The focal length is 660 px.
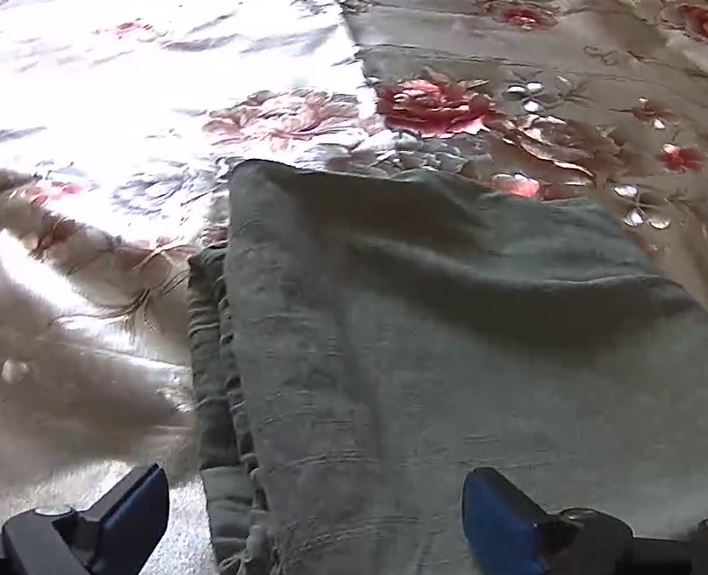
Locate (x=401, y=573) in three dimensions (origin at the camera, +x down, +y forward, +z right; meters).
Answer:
(0.071, 0.153, 0.013)

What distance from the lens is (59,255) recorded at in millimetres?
327

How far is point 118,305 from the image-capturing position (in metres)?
0.30

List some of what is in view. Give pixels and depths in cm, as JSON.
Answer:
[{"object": "flowered bedspread", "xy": [28, 137], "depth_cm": 43.9}]

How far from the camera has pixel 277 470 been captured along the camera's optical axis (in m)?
0.18

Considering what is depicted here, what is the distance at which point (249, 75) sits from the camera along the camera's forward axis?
1.697 feet

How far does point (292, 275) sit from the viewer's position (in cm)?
23.4

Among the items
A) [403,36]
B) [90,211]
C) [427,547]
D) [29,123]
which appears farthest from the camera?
[403,36]

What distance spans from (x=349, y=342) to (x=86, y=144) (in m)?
0.30

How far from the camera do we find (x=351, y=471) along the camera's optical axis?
0.580ft

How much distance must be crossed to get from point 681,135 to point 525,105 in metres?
0.12

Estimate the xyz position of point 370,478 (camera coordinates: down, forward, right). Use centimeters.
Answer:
(5.3, 17.6, 0.5)

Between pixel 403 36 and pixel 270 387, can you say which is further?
pixel 403 36

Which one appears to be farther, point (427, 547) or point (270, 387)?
point (270, 387)

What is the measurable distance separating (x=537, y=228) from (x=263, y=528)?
0.20 m

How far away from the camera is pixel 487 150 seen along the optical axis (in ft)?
1.37

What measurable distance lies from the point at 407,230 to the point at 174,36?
442 mm

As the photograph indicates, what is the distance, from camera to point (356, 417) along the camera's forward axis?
19.3 centimetres
